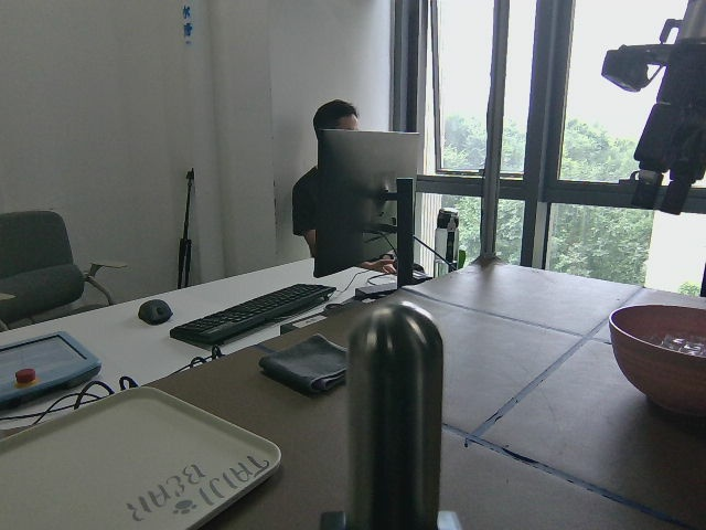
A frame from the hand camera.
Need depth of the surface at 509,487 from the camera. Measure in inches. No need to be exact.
Roughly 20 in
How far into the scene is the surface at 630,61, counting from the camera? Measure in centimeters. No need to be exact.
Roughly 54 cm
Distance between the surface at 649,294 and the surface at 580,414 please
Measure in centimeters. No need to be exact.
Roughly 63 cm
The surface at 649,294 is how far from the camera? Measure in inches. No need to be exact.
Roughly 44 in
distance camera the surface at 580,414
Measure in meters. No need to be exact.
Roughly 0.64 m
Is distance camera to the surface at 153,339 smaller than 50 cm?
No
